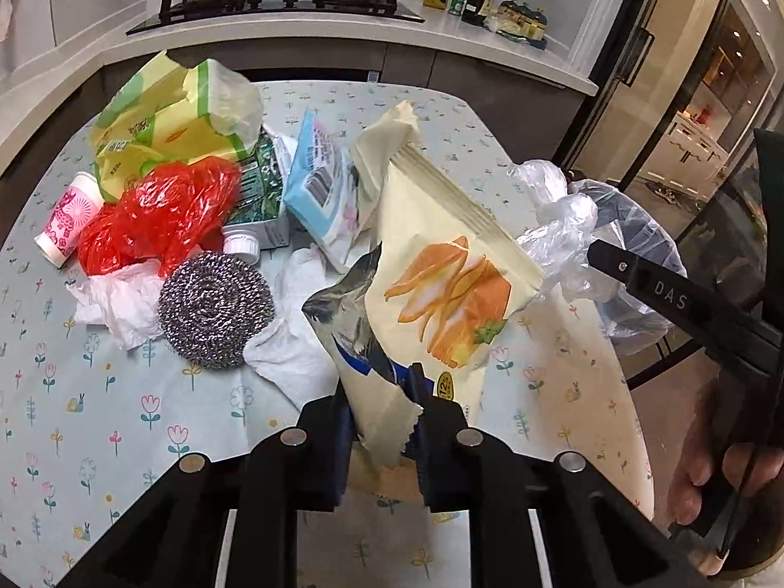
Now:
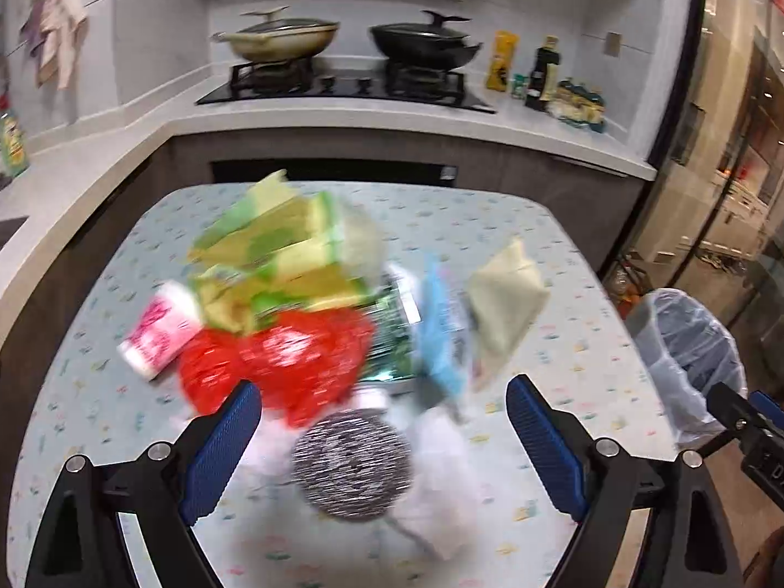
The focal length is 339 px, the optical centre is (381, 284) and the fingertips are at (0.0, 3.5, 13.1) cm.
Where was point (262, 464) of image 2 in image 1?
[135, 316]
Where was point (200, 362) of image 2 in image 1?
[93, 230]
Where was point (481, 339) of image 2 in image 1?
[361, 191]
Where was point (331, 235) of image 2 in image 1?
[202, 92]
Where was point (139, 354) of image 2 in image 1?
[48, 238]
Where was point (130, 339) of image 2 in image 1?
[44, 229]
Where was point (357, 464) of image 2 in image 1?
[210, 299]
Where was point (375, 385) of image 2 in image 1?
[242, 229]
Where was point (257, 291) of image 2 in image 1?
[144, 160]
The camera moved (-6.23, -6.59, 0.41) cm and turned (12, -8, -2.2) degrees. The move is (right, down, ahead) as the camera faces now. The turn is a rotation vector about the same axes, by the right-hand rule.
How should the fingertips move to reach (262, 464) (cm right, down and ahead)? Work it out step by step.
Match in image 1: (135, 316)
Lens distortion: too large to triangulate
Depth ≈ 21.6 cm
Right of the camera ≈ -8.9 cm
Down from the camera ≈ 13.4 cm
Offset = (right, down, depth) − fingertips = (-8.9, 13.4, 21.6) − (0.0, 3.5, 13.1) = (-8.9, 9.9, 8.5) cm
Between the fingers? no
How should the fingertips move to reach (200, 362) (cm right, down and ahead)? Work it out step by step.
Match in image 1: (93, 230)
Lens distortion: too large to triangulate
Depth ≈ 22.3 cm
Right of the camera ≈ -13.5 cm
Down from the camera ≈ 5.8 cm
Offset = (right, down, depth) − fingertips = (-13.5, 5.8, 22.3) − (0.0, 3.5, 13.1) = (-13.5, 2.3, 9.2) cm
Between the fingers? no
